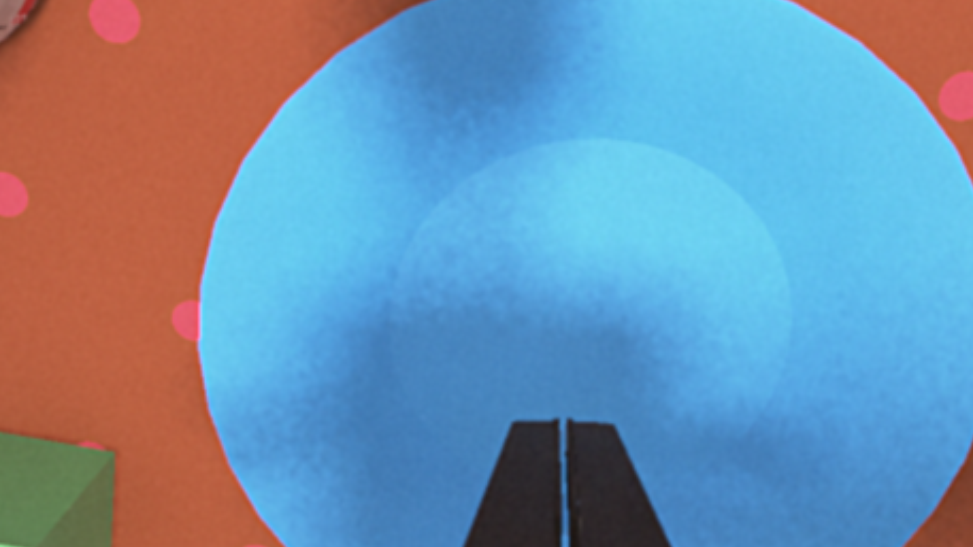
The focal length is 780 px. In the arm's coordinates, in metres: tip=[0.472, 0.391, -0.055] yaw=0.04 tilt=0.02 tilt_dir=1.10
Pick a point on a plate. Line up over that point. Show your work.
Plate: at (603, 275)
Spot straight below the gripper: (556, 320)
Error right in the image ≈ 0.010 m
Error up in the image ≈ 0.011 m
Image right, in the arm's axes = (cos(yaw), sin(yaw)) = (cos(0.04), sin(0.04)) = (0.999, 0.040)
Image up, in the arm's axes = (-sin(yaw), cos(yaw)) = (-0.040, 0.999)
Move = error right * image right + error up * image up = 0.010 * (0.999, 0.040) + 0.011 * (-0.040, 0.999) = (0.010, 0.011) m
Target = tip + move = (0.472, 0.391) + (0.010, 0.011) = (0.482, 0.402) m
Distance to move = sqrt(0.010^2 + 0.011^2) = 0.015 m
Lined up already (within 0.02 m)? 0.015 < 0.02, so yes
